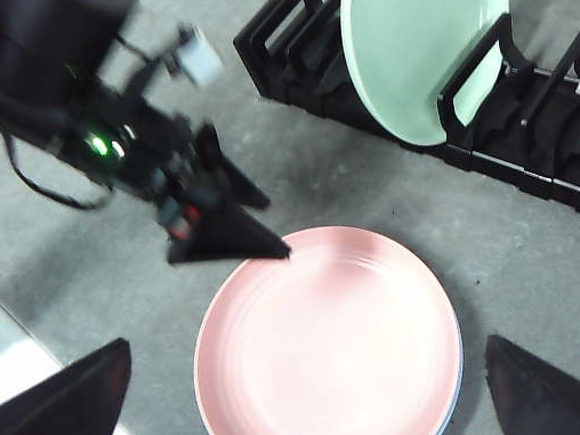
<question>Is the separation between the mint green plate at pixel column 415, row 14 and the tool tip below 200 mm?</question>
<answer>No</answer>
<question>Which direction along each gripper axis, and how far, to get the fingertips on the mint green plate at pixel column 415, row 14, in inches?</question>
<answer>3.4 in to the right, 3.3 in up, 14.0 in forward</answer>
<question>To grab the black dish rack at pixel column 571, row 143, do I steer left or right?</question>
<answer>Right</answer>
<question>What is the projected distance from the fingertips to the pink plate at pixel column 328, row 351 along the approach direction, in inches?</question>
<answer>Approximately 9.3 in</answer>
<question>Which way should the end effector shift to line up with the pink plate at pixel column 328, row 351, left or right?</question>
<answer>Right</answer>
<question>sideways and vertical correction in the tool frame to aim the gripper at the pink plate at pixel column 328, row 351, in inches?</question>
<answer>0.6 in to the right, 6.3 in down</answer>
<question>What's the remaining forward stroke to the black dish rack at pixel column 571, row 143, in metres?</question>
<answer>Approximately 0.307 m</answer>
